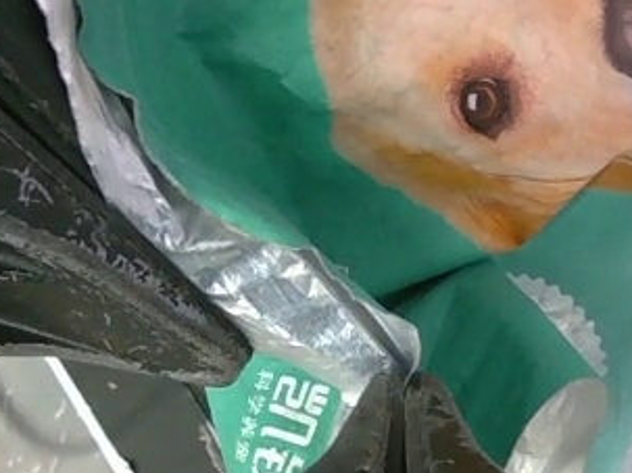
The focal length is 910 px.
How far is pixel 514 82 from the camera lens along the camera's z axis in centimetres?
16.7

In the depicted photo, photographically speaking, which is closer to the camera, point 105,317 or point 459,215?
point 105,317

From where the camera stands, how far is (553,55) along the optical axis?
166 mm

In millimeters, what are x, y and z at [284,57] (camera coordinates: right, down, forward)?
(-5, -32, 163)

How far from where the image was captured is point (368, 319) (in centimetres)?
14.2

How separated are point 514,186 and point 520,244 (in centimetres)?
1.5

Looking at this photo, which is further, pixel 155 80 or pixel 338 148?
pixel 338 148

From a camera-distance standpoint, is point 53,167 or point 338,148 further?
point 338,148

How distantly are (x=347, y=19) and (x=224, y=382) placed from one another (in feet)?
0.22

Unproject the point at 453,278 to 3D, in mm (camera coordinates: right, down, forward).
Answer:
(28, 8, 180)

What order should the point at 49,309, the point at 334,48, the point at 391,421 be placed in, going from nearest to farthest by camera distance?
1. the point at 391,421
2. the point at 49,309
3. the point at 334,48

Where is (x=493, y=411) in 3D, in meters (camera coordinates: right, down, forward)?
(0.034, 0.033, 0.168)

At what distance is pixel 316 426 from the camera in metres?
0.15

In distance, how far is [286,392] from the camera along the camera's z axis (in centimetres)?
15.3

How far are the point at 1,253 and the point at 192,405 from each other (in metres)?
0.38

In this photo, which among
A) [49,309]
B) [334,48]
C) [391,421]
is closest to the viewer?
[391,421]

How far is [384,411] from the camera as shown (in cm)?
11.9

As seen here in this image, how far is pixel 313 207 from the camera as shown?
0.17 metres

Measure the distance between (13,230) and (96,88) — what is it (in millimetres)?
23

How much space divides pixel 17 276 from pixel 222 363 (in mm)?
33

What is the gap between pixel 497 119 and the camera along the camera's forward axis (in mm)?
169

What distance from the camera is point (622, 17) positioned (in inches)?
6.57

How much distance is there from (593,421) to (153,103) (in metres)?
0.11
